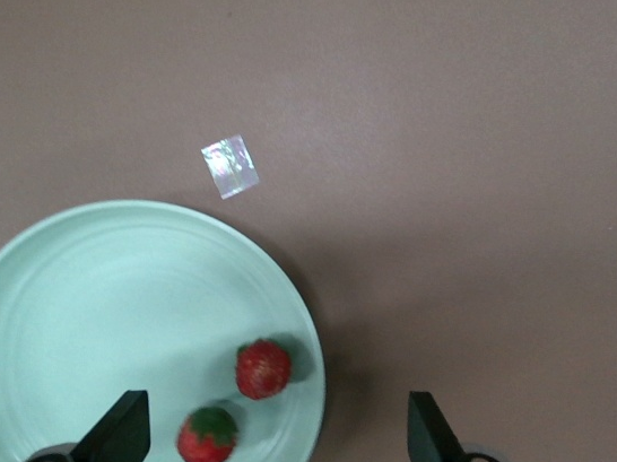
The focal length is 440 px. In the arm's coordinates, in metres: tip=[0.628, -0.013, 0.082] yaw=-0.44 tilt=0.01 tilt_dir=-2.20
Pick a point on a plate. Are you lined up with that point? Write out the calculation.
Plate: pixel (114, 297)
Where the gripper would land: (289, 333)
Error right in the picture ~ -0.099 m
Error up in the picture ~ 0.021 m
Picture right, in the arm's axes = (cos(yaw), sin(yaw)) = (cos(-0.44), sin(-0.44)) = (0.905, -0.426)
Picture up, in the arm's axes = (-sin(yaw), cos(yaw)) = (0.426, 0.905)
Move = error right * picture right + error up * picture up = -0.099 * (0.905, -0.426) + 0.021 * (0.426, 0.905) = (-0.081, 0.061) m
Goal = tip + move = (0.628, -0.013) + (-0.081, 0.061) = (0.547, 0.048) m
Distance to move = sqrt((-0.081)**2 + 0.061**2) = 0.101 m
Lined up (within 0.02 m)? 0.101 >= 0.02, so no
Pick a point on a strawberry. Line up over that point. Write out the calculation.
Strawberry: pixel (207, 438)
Where the gripper would land: (289, 333)
Error right in the picture ~ -0.044 m
Error up in the picture ~ -0.052 m
Picture right, in the arm's axes = (cos(yaw), sin(yaw)) = (cos(-0.44), sin(-0.44)) = (0.905, -0.426)
Picture up, in the arm's axes = (-sin(yaw), cos(yaw)) = (0.426, 0.905)
Move = error right * picture right + error up * picture up = -0.044 * (0.905, -0.426) + (-0.052) * (0.426, 0.905) = (-0.062, -0.028) m
Goal = tip + move = (0.628, -0.013) + (-0.062, -0.028) = (0.566, -0.041) m
Distance to move = sqrt((-0.062)**2 + (-0.028)**2) = 0.068 m
Lined up before moving (within 0.02 m)? 0.068 >= 0.02, so no
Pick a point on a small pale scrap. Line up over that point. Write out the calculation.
Small pale scrap: pixel (227, 157)
Where the gripper would land: (289, 333)
Error right in the picture ~ -0.032 m
Error up in the picture ~ 0.099 m
Picture right, in the arm's axes = (cos(yaw), sin(yaw)) = (cos(-0.44), sin(-0.44)) = (0.905, -0.426)
Picture up, in the arm's axes = (-sin(yaw), cos(yaw)) = (0.426, 0.905)
Move = error right * picture right + error up * picture up = -0.032 * (0.905, -0.426) + 0.099 * (0.426, 0.905) = (0.013, 0.103) m
Goal = tip + move = (0.628, -0.013) + (0.013, 0.103) = (0.641, 0.090) m
Distance to move = sqrt(0.013**2 + 0.103**2) = 0.104 m
Lined up before moving (within 0.02 m)? 0.104 >= 0.02, so no
